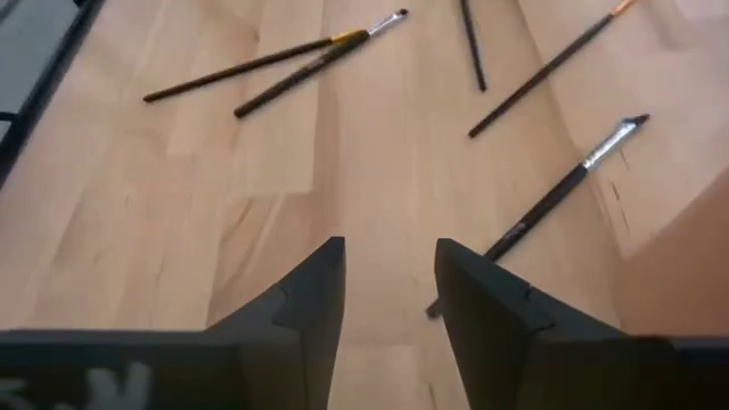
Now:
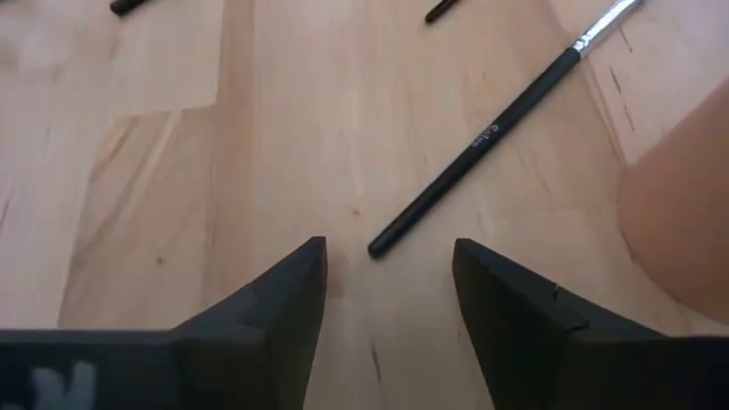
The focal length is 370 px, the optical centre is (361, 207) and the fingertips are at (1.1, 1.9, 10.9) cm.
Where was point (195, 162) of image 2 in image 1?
[297, 235]
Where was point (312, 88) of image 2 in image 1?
[384, 183]
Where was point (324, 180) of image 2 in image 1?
[392, 256]
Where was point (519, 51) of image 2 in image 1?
[540, 164]
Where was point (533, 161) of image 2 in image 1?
[550, 250]
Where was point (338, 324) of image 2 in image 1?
[404, 365]
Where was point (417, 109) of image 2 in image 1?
[462, 206]
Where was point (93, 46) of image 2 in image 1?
[220, 141]
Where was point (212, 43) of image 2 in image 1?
[307, 144]
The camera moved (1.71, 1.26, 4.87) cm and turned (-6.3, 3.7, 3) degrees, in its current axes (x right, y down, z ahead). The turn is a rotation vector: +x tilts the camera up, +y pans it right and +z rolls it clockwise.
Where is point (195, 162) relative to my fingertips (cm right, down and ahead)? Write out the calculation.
Match in image 1: (297, 235)
Lens distortion: small
With the camera's turn undone = (297, 235) rotated by (6.3, -3.7, -3) degrees = (273, 198)
Parallax in x = 273 - 195 = 78 px
Pixels from centre = 273 - 361 = -88 px
Depth = (focal length * move right - pixels from centre * move ahead) / parallax = (370 * 1.71 - (-88) * 4.87) / 78 = (632.7 - (-428.56)) / 78 = 1061.26 / 78 = 13.6 cm
Right of the camera = (x - centre x) * depth / focal length = (195 - 361) * 13.6 / 370 = -6.1 cm
Down from the camera = (y - centre y) * depth / focal length = (162 - 207) * 13.6 / 370 = -1.7 cm
Offset = (right, down, depth) - fingertips = (-6.1, -1.7, 13.6) - (1.1, 1.9, 10.9) = (-7.2, -3.6, 2.7) cm
Between the fingers? no
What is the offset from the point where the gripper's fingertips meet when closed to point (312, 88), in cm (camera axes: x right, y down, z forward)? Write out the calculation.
Match in image 1: (384, 183)
Lens distortion: small
With the camera's turn undone = (384, 183) rotated by (6.3, -3.7, -3) degrees = (358, 141)
Parallax in y = 141 - 88 = 53 px
Pixels from centre = 141 - 207 = -66 px
Depth = (focal length * move down - pixels from centre * move ahead) / parallax = (370 * 1.26 - (-66) * 4.87) / 53 = (466.2 - (-321.42)) / 53 = 787.62 / 53 = 14.9 cm
Right of the camera = (x - centre x) * depth / focal length = (312 - 361) * 14.9 / 370 = -2.0 cm
Down from the camera = (y - centre y) * depth / focal length = (88 - 207) * 14.9 / 370 = -4.8 cm
Offset = (right, down, depth) - fingertips = (-2.0, -4.8, 14.9) - (1.1, 1.9, 10.9) = (-3.1, -6.7, 4.0) cm
Between the fingers? no
